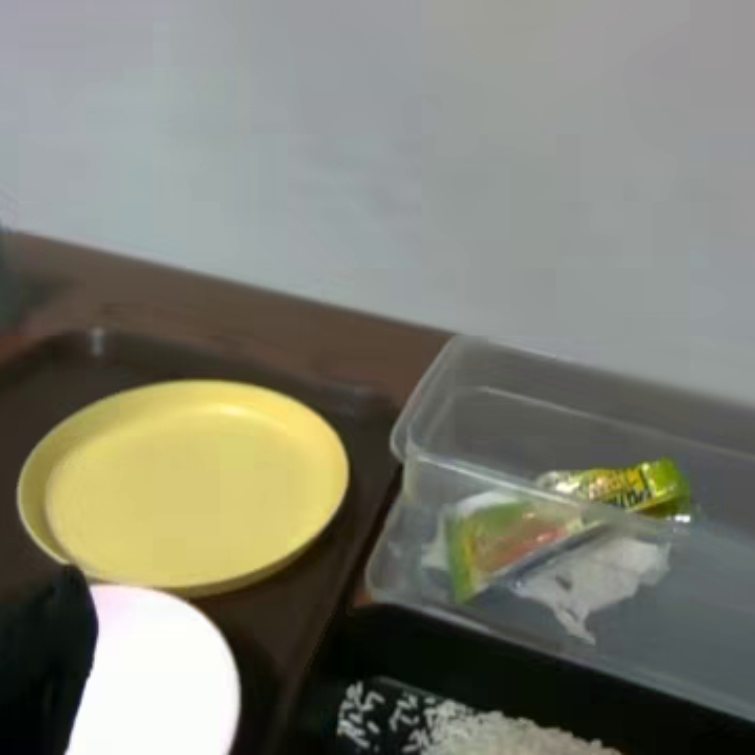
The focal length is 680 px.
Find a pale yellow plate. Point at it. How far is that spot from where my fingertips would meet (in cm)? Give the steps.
Where the fingertips would meet: pixel (414, 624), depth ≈ 9.5 cm
Pale yellow plate: pixel (181, 489), depth ≈ 40.9 cm
Forward = object depth - fingertip depth = 40.9 - 9.5 = 31.4 cm
Right of the fingertips ≈ -14.1 cm
Down from the fingertips ≈ 3.4 cm
Total distance = √(forward² + right² + down²) = √(31.4² + (-14.1)² + 3.4²) = 34.6 cm
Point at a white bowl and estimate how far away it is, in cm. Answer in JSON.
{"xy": [158, 709], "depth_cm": 27.5}
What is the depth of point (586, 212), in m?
0.550
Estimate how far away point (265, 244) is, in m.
0.646
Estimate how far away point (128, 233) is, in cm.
68.5
